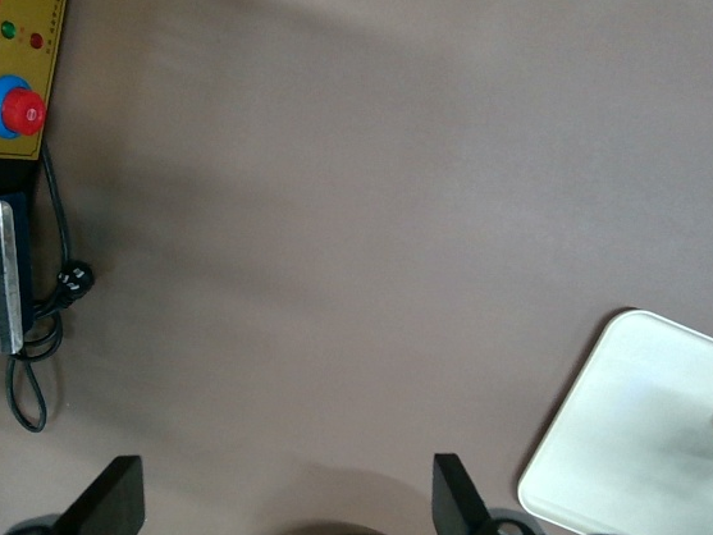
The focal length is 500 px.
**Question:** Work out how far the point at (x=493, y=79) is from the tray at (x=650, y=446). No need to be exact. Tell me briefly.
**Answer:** About 42 centimetres, straight-line.

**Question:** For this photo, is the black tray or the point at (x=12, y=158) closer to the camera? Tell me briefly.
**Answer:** I can't see the black tray here.

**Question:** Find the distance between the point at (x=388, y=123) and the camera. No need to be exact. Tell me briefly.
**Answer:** Somewhere near 48 centimetres.

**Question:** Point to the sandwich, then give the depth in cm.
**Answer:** I can't see the sandwich here.

